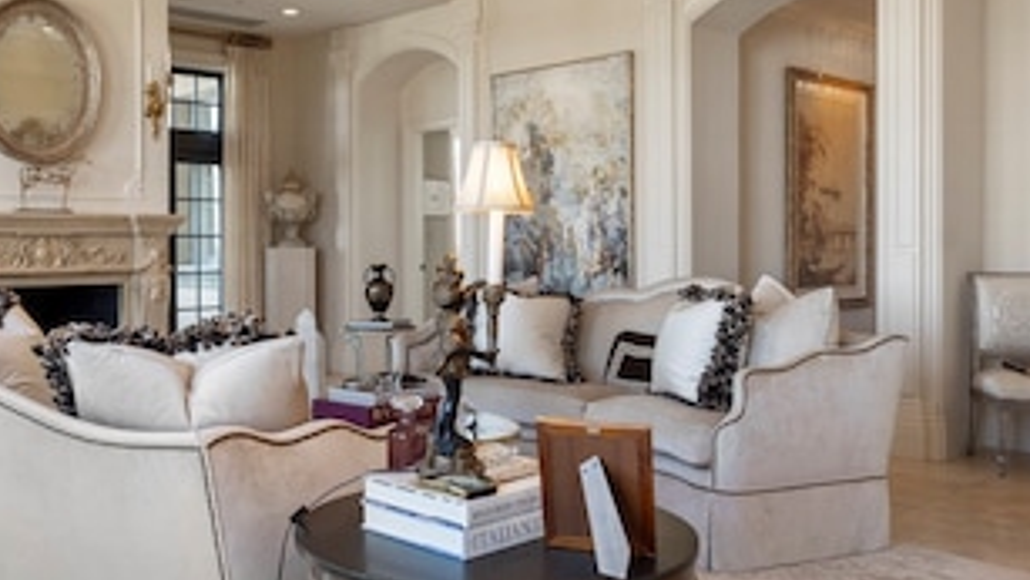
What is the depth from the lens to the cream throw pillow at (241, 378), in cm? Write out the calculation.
Edge pixels: (189, 389), (308, 388)
Actual size parallel to the image plane ≈ 25.4 cm
Apparent size = sqrt((308 - 189)^2 + (389 - 388)^2) = 119 px
Focal length ≈ 1020 px
Distance from the camera = focal length * actual size / apparent size = 1020 * 25.4 / 119 = 217.7 cm
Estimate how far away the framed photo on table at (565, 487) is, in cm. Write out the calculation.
Edge pixels: (588, 420), (588, 551)
Actual size parallel to the image plane ≈ 22.2 cm
Apparent size = 551 - 420 = 131 px
Distance from the camera = focal length * actual size / apparent size = 1020 * 22.2 / 131 = 172.9 cm
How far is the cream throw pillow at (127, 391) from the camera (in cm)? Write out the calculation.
Edge pixels: (65, 364), (191, 374)
Actual size parallel to the image plane ≈ 27.0 cm
Apparent size = sqrt((191 - 65)^2 + (374 - 364)^2) = 126 px
Distance from the camera = focal length * actual size / apparent size = 1020 * 27.0 / 126 = 218.6 cm
